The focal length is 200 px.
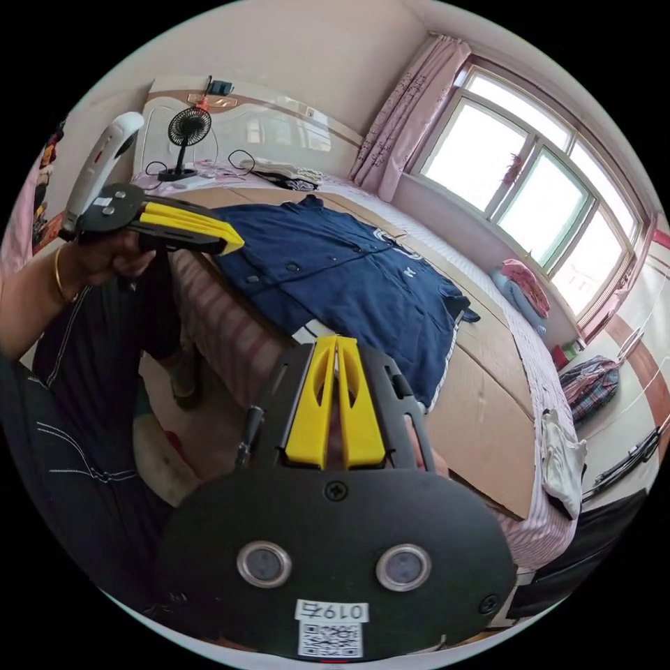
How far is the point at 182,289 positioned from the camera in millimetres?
548

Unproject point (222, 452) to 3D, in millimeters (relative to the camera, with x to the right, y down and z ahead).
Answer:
(-733, 691, 1003)

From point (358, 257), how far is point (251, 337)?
0.55 m

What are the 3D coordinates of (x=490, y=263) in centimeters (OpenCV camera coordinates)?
(287.0, -149.7, 288.6)

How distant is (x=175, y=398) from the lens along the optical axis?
1.02 m

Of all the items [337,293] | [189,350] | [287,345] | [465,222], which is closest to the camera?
[287,345]

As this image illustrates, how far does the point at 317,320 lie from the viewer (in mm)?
470

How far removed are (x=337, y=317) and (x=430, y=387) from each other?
0.29m

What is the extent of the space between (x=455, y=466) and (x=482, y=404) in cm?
28.3

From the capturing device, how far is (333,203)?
1.45 m

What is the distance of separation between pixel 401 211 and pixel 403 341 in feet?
11.56

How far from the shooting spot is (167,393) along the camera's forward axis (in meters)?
1.03

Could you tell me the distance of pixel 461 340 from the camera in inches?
28.70

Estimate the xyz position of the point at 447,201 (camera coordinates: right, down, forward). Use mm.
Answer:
(1985, -2576, 2723)

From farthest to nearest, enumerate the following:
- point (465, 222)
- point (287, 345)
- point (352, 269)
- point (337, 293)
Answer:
1. point (465, 222)
2. point (352, 269)
3. point (337, 293)
4. point (287, 345)

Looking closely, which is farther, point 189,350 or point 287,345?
point 189,350

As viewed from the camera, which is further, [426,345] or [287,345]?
[426,345]

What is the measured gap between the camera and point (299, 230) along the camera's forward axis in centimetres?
75.5

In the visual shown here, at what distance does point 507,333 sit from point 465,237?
2821 millimetres

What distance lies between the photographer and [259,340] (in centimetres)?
45.1

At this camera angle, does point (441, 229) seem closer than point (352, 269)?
No

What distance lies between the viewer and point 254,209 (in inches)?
29.95

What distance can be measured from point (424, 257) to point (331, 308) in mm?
1185
